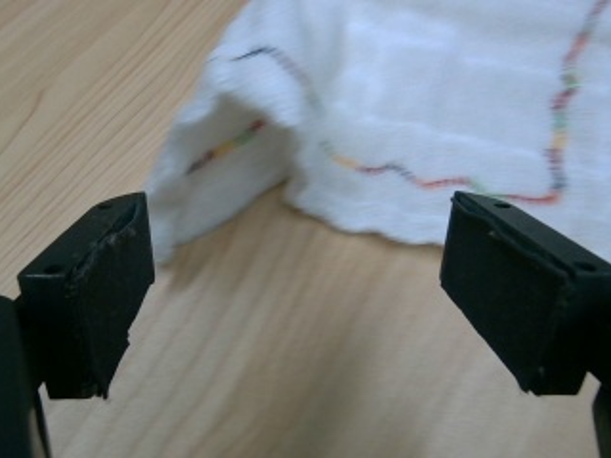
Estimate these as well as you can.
Please tell me whether the curled-up cloth at <440, 96> or the surface at <142, 258> is farther from the camera. Answer in a sentence.
Comparing the surface at <142, 258> and the curled-up cloth at <440, 96>, the more distant object is the curled-up cloth at <440, 96>.
Please tell me whether the surface at <577, 149> or the surface at <115, 235> is farther from the camera. Answer in a sentence.
Comparing the surface at <115, 235> and the surface at <577, 149>, the more distant object is the surface at <577, 149>.
Please tell me whether the surface at <165, 317> or the surface at <12, 321> is farther from the camera. Answer in a sentence.
Comparing the surface at <12, 321> and the surface at <165, 317>, the more distant object is the surface at <165, 317>.
What's the distance from my viewpoint to the surface at <335, 336>? Answer in a sentence.
By my estimate, the surface at <335, 336> is 14.4 centimeters from the camera.
Estimate the distance from the camera to the surface at <65, 197>. Answer in a sentence.
The range from the camera to the surface at <65, 197> is 16.4 centimeters.
